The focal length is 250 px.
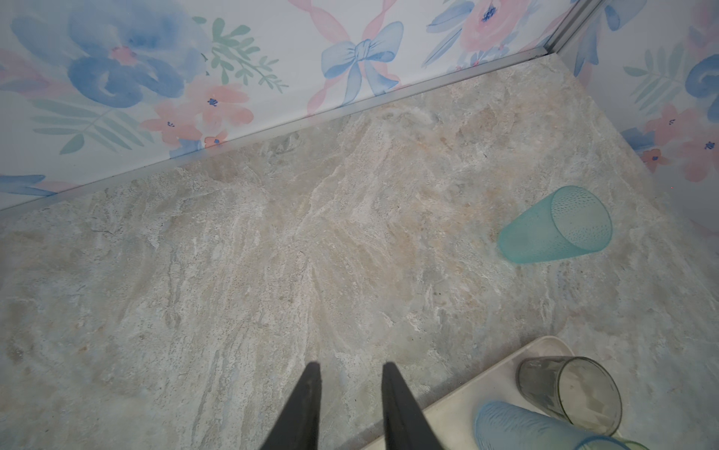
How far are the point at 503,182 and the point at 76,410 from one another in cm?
66.5

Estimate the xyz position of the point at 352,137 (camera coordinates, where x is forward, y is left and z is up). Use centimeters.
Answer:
(44.3, 0.3, 15.1)

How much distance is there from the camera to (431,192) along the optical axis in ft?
1.402

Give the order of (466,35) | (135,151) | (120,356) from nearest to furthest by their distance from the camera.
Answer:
(120,356), (135,151), (466,35)

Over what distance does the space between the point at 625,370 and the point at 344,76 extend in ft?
2.000

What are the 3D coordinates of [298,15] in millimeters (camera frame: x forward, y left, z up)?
(321, 71, 255)

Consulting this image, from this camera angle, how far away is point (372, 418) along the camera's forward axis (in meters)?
0.316

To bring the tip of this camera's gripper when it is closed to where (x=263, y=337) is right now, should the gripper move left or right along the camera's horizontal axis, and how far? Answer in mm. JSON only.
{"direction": "left", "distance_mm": 120}

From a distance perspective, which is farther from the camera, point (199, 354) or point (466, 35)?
point (466, 35)

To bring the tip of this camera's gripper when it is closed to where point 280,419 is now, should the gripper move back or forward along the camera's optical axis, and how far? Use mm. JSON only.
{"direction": "back", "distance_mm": 28}

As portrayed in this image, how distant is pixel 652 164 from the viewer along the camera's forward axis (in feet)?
1.756

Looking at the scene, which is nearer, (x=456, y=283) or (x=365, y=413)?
(x=365, y=413)

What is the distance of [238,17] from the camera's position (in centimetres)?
29.5

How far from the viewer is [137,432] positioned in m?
0.287

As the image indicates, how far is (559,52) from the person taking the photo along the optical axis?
60.5cm

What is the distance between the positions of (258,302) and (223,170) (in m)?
0.201

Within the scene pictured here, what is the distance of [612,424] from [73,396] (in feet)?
1.992

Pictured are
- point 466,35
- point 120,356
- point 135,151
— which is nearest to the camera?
point 120,356

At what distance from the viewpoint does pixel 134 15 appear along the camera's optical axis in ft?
0.834

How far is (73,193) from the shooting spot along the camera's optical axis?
36.3 centimetres

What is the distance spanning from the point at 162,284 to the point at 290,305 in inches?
6.73

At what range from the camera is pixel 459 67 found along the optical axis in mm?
547

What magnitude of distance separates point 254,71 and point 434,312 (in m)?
0.412

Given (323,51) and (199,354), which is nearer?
(199,354)

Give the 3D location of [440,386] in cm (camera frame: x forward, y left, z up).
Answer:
(33.6, -11.5, -19.7)

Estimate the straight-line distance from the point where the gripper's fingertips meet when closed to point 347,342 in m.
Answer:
0.262

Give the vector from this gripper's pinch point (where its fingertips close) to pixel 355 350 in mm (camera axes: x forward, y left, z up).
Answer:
(243, -1, -102)
